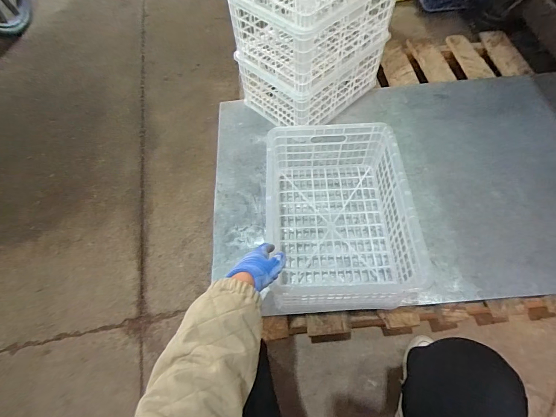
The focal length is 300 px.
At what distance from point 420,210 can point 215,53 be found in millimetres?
1133

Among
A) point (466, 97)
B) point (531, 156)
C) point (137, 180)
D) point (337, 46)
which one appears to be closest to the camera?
point (337, 46)

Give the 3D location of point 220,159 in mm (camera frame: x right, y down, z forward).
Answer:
(-184, -155, 962)

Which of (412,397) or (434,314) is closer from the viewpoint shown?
(412,397)

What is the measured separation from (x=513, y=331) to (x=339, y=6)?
912mm

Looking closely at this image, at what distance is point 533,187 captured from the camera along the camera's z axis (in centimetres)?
86.3

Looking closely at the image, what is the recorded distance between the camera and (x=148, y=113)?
1207 mm

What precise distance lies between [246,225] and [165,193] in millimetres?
390

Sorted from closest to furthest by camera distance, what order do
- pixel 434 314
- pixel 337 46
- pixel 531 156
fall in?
pixel 434 314 < pixel 337 46 < pixel 531 156

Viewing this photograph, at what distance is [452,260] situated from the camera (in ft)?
2.502

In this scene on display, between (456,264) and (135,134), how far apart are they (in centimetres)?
122.5

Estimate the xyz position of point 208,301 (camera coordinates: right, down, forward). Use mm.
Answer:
(-89, 118, 389)

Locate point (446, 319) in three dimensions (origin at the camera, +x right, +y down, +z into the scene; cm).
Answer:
(38.8, 25.6, 69.9)

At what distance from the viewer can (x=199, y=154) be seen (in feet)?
3.714

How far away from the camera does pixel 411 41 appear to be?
4.013 feet

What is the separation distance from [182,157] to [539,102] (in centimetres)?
124.1

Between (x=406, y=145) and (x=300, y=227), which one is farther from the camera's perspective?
(x=406, y=145)

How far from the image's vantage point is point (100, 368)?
0.807 meters

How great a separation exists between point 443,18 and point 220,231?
5.141 ft

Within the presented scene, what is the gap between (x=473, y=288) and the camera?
725 millimetres

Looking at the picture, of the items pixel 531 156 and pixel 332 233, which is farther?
pixel 531 156

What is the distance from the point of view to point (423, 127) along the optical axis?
97.5 centimetres

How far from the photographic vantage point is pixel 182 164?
1.131 metres
